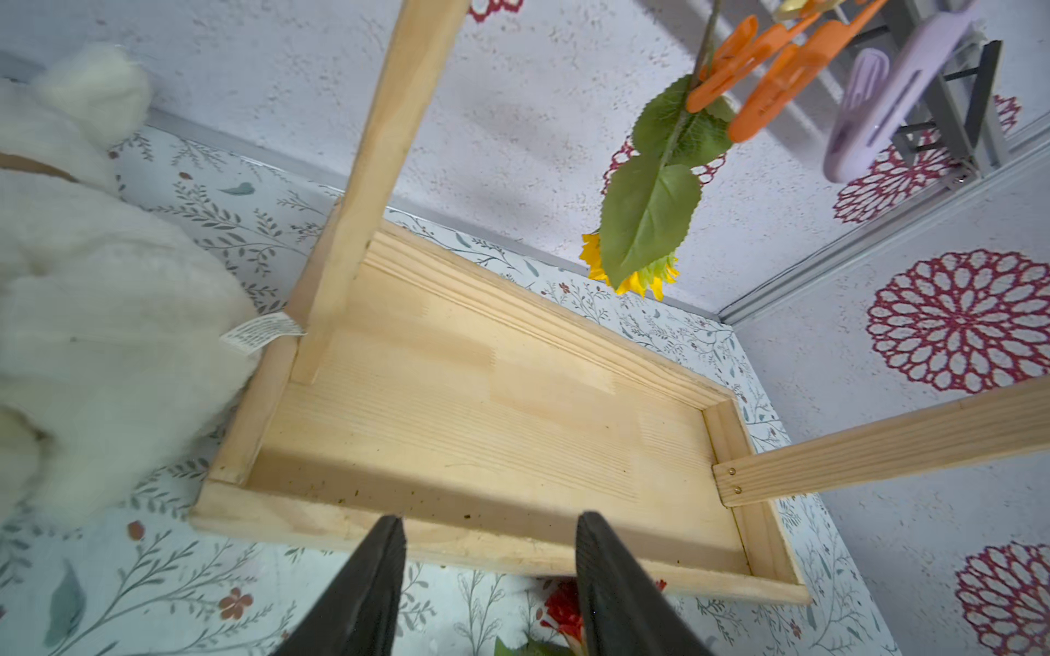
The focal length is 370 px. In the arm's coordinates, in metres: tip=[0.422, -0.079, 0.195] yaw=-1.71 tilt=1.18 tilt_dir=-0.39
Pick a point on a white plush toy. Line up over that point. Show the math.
White plush toy: at (118, 304)
Going straight down, the gripper lands at: (341, 581)
Offset right in the picture ≈ -0.126 m
Offset up in the picture ≈ 0.075 m
Picture right, in the arm's axes = (cos(yaw), sin(yaw)) = (cos(-1.71), sin(-1.71)) = (-0.139, -0.990)
Picture up, in the arm's axes = (-sin(yaw), cos(yaw)) = (0.990, -0.139)
Move = offset right × picture right + offset up × picture up = -0.126 × (-0.139, -0.990) + 0.075 × (0.990, -0.139) = (0.092, 0.114) m
New position = tip + move = (0.422, -0.079) + (0.092, 0.114) = (0.514, 0.035) m
Length of the move = √(0.092² + 0.114²) = 0.146 m
Lined up before moving (within 0.02 m)? 0.146 ≥ 0.02, so no
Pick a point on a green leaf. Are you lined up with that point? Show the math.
Green leaf: at (651, 201)
Going straight down, the gripper lands at: (341, 581)
Offset right in the picture ≈ 0.099 m
Offset up in the picture ≈ 0.179 m
Picture right, in the arm's axes = (cos(yaw), sin(yaw)) = (cos(-1.71), sin(-1.71)) = (-0.139, -0.990)
Picture up, in the arm's axes = (-sin(yaw), cos(yaw)) = (0.990, -0.139)
Move = offset right × picture right + offset up × picture up = 0.099 × (-0.139, -0.990) + 0.179 × (0.990, -0.139) = (0.163, -0.123) m
New position = tip + move = (0.422, -0.079) + (0.163, -0.123) = (0.585, -0.202) m
Length of the move = √(0.163² + (-0.123)²) = 0.204 m
Lined up (within 0.02 m)? 0.204 ≥ 0.02, so no
